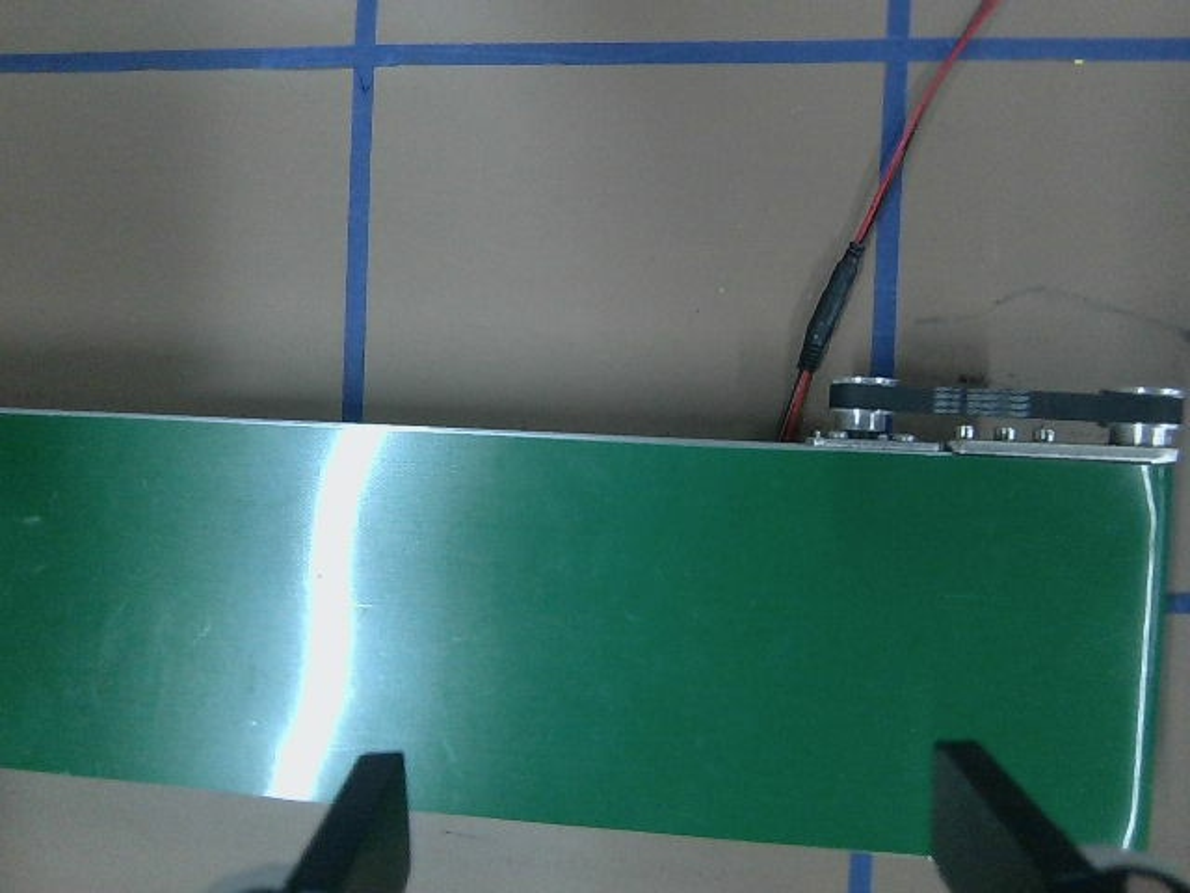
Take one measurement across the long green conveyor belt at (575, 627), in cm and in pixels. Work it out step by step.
True span ~ 15.0 cm
Opposite edges: (566, 823), (585, 440)
Span in pixels = sqrt((585 - 566)**2 + (823 - 440)**2) = 383 px
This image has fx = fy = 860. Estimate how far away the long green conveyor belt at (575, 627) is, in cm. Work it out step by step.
Depth = focal length * true span / span in pixels = 860 * 15.0 / 383 = 33.7 cm
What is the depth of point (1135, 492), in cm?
30.9
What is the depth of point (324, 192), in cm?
40.2
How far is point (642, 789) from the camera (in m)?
0.333
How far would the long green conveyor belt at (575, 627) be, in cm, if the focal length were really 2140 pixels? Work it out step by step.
Depth = focal length * true span / span in pixels = 2140 * 15.0 / 383 = 83.8 cm
